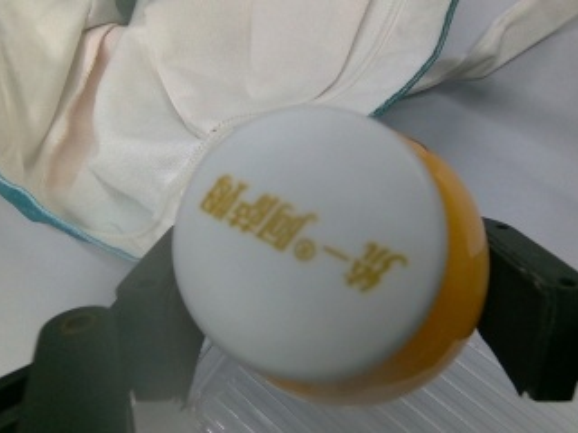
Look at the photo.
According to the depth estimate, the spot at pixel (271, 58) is 18 centimetres from the camera.
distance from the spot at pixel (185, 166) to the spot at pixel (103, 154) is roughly 4 centimetres
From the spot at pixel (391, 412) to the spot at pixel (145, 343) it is 16 centimetres.
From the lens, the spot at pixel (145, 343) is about 7 centimetres away.
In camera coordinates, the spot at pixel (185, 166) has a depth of 14 centimetres.
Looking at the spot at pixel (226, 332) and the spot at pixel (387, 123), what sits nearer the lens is the spot at pixel (226, 332).
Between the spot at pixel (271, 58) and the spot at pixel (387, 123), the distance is 7 centimetres.
